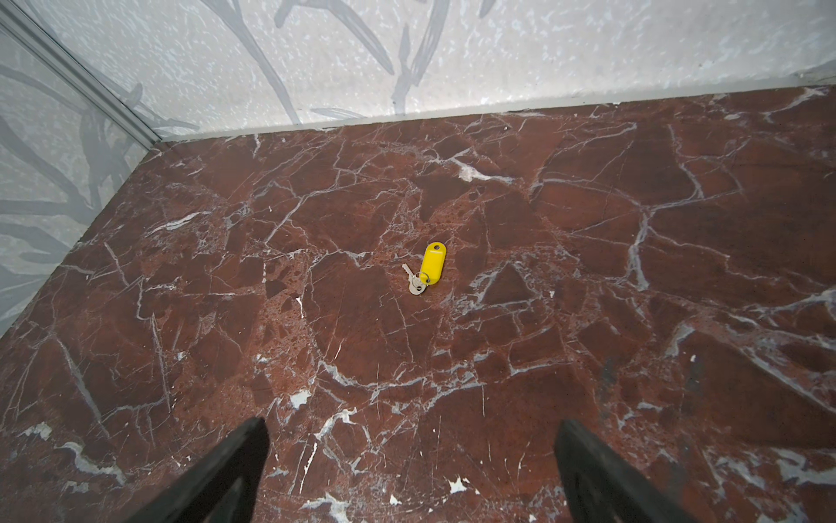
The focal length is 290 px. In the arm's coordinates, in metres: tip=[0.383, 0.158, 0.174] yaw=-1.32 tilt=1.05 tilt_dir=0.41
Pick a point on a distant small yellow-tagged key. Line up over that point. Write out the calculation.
Distant small yellow-tagged key: at (433, 265)
Going straight down, the gripper lands at: (462, 448)
Gap right in the picture ~ -0.012 m
Gap up in the picture ~ 0.154 m
Picture right, in the arm's axes = (cos(yaw), sin(yaw)) = (cos(-1.32), sin(-1.32)) = (0.248, -0.969)
Picture up, in the arm's axes = (-sin(yaw), cos(yaw)) = (0.969, 0.248)
Move = gap right * picture right + gap up * picture up = -0.012 * (0.248, -0.969) + 0.154 * (0.969, 0.248) = (0.146, 0.050) m
Target = tip + move = (0.383, 0.158) + (0.146, 0.050) = (0.529, 0.208) m
Distance to move = sqrt(0.146**2 + 0.050**2) = 0.154 m
Lined up already (within 0.02 m)? 0.154 >= 0.02, so no
